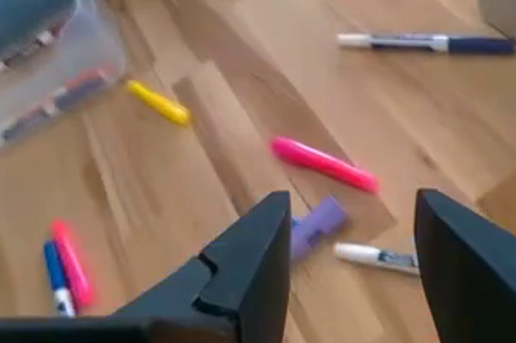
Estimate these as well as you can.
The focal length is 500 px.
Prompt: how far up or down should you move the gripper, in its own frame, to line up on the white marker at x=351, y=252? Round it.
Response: It's 13 centimetres down in the gripper's frame.

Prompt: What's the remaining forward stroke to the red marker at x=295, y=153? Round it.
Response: Roughly 23 centimetres.

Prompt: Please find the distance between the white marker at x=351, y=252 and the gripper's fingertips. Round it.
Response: The gap is 21 centimetres.

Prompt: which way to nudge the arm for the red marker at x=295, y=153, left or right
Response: Looks like left.

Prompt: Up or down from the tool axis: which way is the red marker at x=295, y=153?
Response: It's down.

